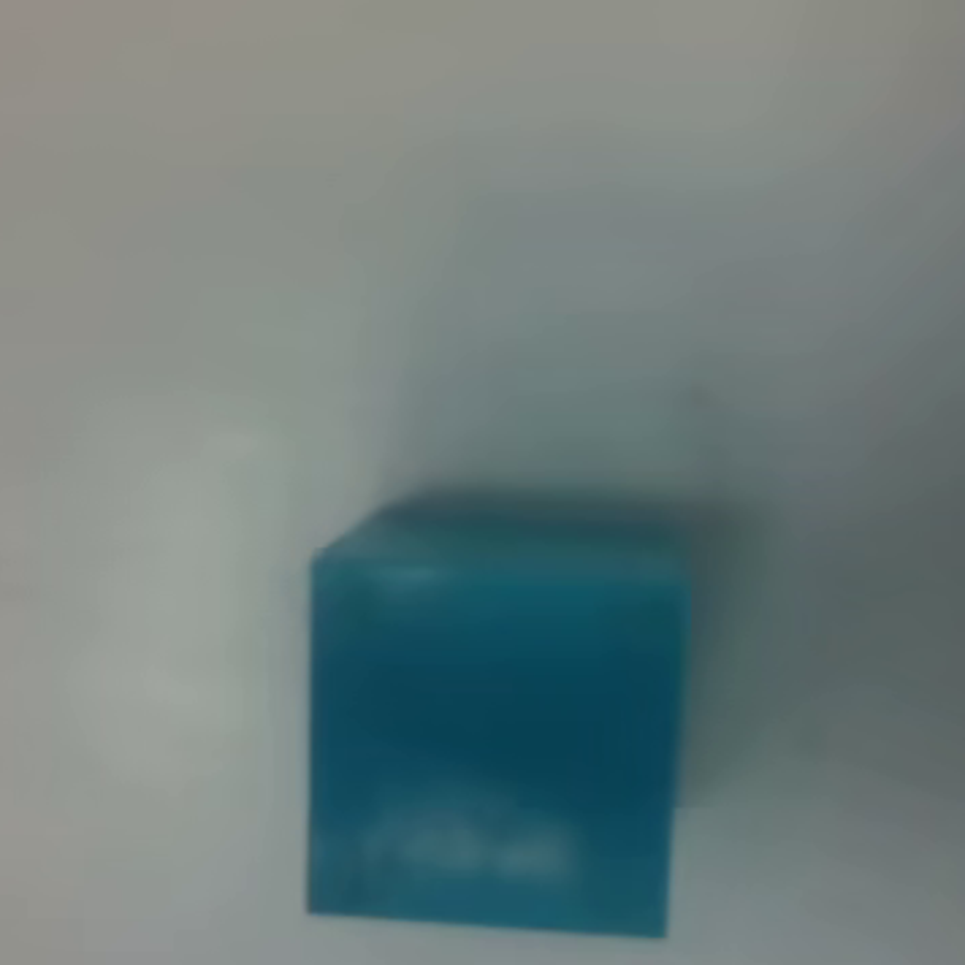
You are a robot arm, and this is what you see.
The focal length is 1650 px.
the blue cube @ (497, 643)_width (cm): 3.9
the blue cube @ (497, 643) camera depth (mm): 175
